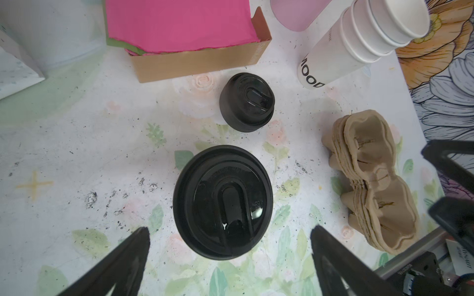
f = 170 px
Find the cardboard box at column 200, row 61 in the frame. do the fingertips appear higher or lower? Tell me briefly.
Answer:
The fingertips are lower in the frame.
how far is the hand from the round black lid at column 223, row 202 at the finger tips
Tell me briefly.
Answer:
About 3.5cm.
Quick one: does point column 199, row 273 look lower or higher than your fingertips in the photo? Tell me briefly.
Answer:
Point column 199, row 273 is lower in the photo.
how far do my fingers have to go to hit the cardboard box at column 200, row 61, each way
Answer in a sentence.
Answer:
You'd move 4.6cm to the left, 7.8cm up and 20.7cm forward.
